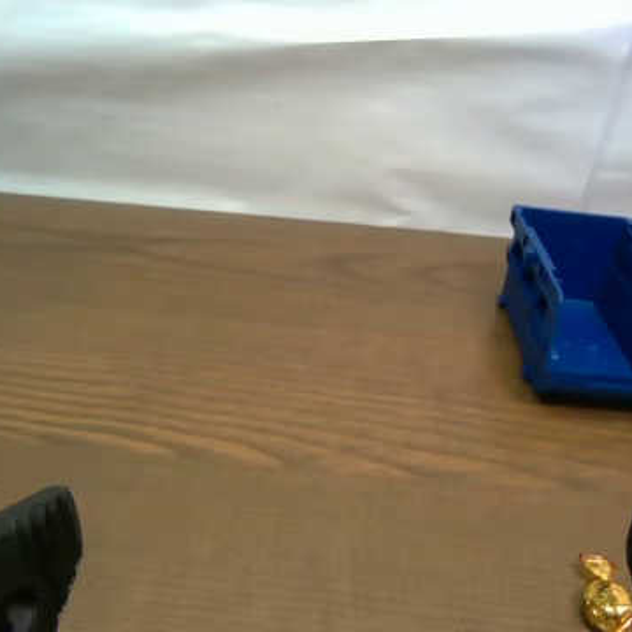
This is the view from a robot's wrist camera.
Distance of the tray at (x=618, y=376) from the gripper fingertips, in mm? About 309 mm straight-line.
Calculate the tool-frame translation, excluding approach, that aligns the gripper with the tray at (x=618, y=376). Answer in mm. It's 157 mm right and 116 mm down in the gripper's frame.
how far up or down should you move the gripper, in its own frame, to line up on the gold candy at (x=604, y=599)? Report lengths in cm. You'd move 15.1 cm down.
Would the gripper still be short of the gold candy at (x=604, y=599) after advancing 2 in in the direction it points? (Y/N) Y
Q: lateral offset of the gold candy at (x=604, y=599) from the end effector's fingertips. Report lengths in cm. 11.1 cm right, approximately.
